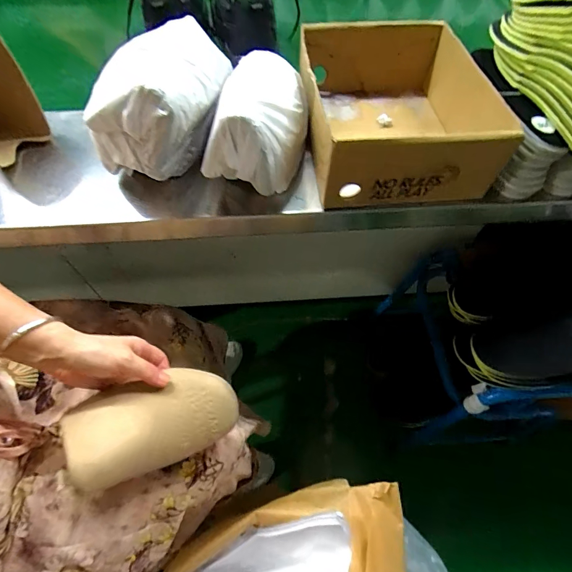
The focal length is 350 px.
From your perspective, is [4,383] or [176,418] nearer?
[176,418]

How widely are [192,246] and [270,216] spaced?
288 mm

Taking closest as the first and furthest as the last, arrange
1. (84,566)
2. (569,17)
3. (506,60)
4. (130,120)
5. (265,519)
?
(130,120) < (84,566) < (506,60) < (265,519) < (569,17)

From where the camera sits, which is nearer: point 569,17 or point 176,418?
point 176,418

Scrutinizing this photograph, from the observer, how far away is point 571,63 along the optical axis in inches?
14.29

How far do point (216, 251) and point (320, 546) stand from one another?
0.51 m

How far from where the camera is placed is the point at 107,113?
35.1 centimetres

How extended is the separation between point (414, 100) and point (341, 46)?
0.14 metres

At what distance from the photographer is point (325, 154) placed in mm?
403

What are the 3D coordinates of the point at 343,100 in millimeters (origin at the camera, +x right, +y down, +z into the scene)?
(89, -287, 541)

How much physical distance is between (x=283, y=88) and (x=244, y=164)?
0.15 metres

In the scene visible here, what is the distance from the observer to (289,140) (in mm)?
414

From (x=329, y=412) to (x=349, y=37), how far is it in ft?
2.97

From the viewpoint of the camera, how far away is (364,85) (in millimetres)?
570

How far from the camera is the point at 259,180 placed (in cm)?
40.1

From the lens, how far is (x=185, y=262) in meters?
0.73

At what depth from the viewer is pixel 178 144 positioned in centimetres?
40.3

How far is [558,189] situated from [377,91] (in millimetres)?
307

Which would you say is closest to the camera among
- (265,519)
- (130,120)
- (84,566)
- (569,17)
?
(130,120)

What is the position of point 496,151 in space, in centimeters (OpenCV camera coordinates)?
(23.5, -15.0, 39.2)

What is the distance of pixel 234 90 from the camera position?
1.617 ft

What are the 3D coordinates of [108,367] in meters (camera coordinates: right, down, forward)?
(-0.193, 0.089, 0.380)

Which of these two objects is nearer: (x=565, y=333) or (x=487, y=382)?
(x=565, y=333)
